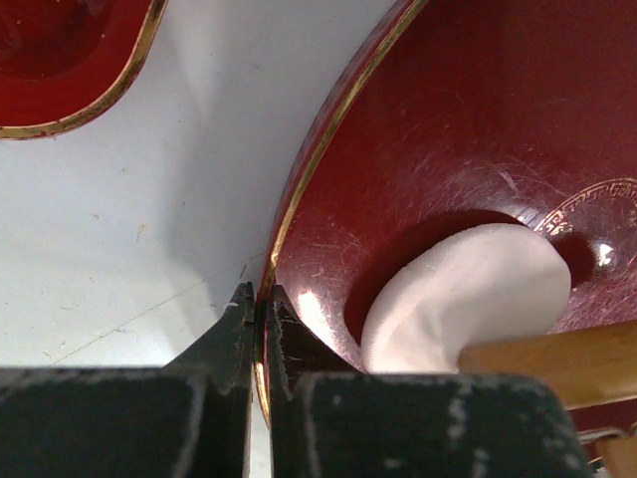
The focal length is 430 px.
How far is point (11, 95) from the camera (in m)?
0.09
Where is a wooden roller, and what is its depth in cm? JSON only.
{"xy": [617, 362], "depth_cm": 15.1}
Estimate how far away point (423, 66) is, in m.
0.12
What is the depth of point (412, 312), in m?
0.16
